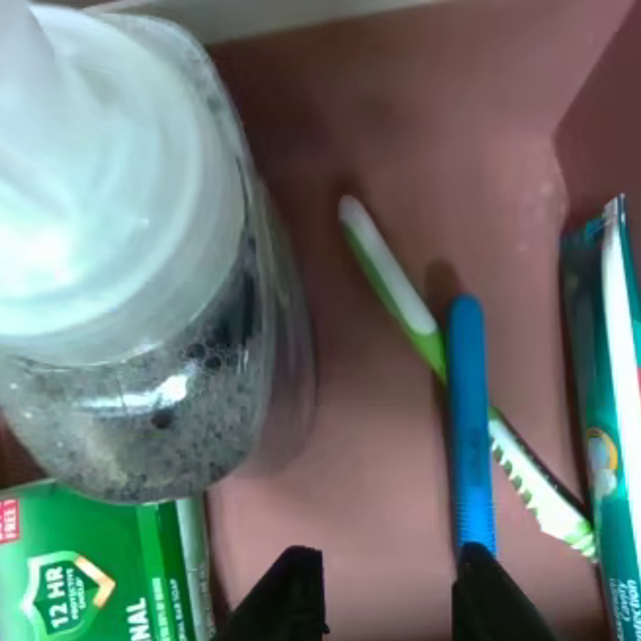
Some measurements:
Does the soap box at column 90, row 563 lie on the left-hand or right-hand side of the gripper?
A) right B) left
B)

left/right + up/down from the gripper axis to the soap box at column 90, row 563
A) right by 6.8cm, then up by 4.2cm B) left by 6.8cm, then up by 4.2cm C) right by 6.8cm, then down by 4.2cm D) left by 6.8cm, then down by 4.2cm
D)

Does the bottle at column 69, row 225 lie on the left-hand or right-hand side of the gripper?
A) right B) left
B)

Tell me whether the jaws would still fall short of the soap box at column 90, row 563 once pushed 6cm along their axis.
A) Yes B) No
B)

